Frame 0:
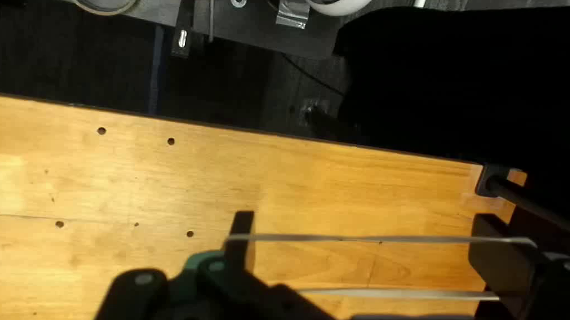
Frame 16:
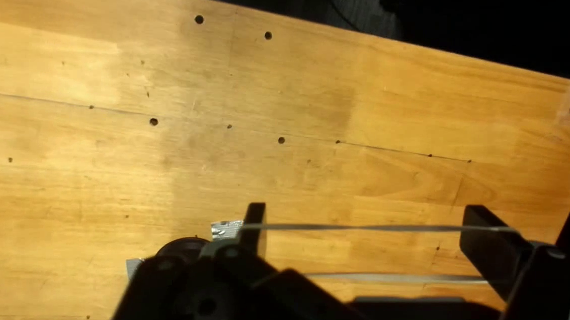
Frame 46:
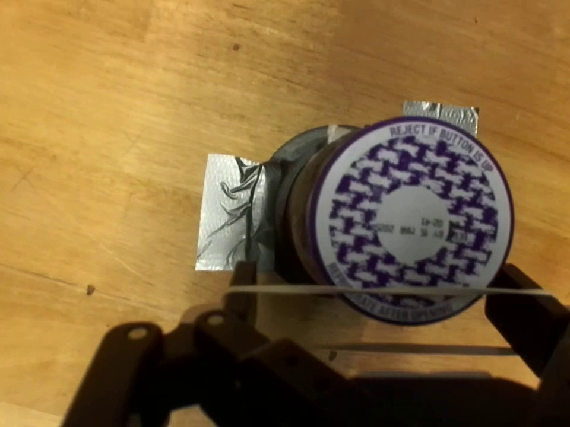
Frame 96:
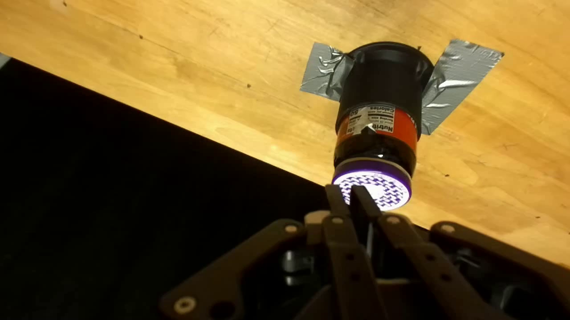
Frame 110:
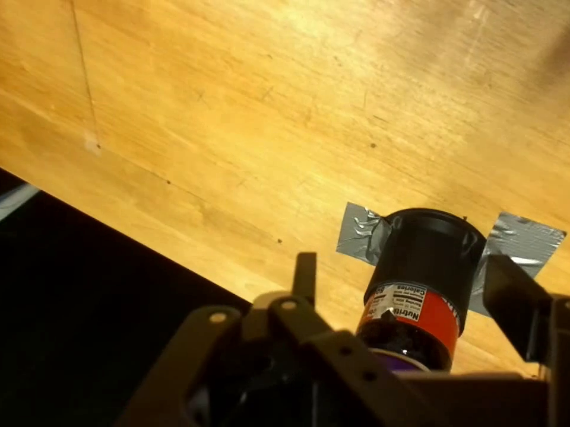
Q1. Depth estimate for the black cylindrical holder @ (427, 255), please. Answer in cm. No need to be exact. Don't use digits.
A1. thirty-two centimetres

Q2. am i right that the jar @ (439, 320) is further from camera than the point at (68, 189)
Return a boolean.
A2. false

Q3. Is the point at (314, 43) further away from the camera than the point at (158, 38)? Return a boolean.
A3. false

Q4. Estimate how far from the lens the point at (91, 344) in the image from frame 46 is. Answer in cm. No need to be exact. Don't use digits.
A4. twenty-six centimetres

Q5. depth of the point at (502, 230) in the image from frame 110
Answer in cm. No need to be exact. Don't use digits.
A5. thirty-two centimetres

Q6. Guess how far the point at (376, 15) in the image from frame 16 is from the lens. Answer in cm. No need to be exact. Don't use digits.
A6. one hundred twenty-six centimetres

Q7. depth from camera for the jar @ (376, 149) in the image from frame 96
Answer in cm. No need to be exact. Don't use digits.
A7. twenty-six centimetres

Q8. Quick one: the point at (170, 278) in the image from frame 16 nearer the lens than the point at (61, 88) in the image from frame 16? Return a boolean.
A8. true

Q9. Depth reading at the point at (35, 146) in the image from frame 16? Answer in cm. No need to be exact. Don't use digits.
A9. forty-four centimetres

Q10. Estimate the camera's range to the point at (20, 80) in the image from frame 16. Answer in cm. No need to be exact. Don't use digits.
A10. forty-one centimetres

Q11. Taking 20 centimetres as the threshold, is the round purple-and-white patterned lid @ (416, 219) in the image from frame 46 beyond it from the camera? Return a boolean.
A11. false

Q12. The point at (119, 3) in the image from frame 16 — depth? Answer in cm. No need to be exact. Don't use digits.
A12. forty centimetres

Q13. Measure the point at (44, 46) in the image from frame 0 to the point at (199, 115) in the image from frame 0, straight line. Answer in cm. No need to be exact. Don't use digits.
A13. forty-six centimetres

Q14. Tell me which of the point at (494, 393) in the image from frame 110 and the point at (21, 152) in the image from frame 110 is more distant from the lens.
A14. the point at (21, 152) in the image from frame 110

